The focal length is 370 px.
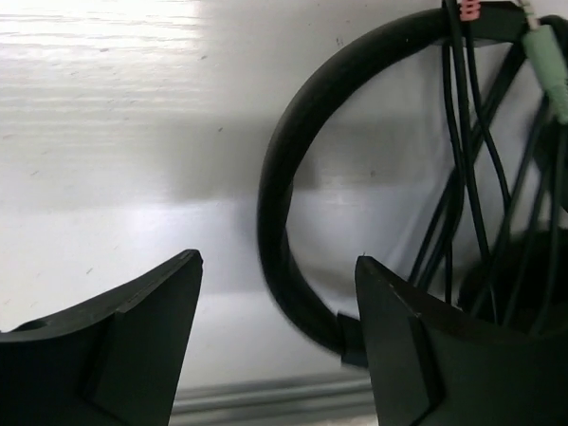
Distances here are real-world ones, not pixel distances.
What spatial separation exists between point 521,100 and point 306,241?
123mm

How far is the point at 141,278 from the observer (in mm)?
113

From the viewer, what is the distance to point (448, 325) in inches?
2.95

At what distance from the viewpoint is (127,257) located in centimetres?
18.5

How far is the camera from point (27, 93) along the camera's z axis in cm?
14.9

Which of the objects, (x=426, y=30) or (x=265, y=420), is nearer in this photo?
(x=426, y=30)

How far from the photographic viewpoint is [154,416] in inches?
4.13

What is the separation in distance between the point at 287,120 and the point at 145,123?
6.4cm

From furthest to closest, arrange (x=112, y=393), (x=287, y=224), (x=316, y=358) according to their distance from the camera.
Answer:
(x=316, y=358), (x=287, y=224), (x=112, y=393)

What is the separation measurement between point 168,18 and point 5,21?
0.190 ft

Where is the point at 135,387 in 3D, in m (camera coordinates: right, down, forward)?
(-0.037, 0.044, 0.093)

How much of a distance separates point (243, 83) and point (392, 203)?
93 mm

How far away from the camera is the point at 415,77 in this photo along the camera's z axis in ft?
0.54

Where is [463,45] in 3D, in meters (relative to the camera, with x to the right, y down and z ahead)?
(0.063, -0.059, 0.130)

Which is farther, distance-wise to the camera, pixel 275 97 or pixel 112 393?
pixel 275 97

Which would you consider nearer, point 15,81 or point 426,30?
point 426,30

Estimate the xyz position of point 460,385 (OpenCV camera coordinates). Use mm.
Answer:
(28, 27, 57)

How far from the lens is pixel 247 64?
154 millimetres

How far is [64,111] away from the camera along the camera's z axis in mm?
153

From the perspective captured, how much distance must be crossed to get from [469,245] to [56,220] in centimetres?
21.2

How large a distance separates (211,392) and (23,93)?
190 millimetres

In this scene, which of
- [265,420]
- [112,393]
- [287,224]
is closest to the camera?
[112,393]

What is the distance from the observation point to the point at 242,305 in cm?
20.6
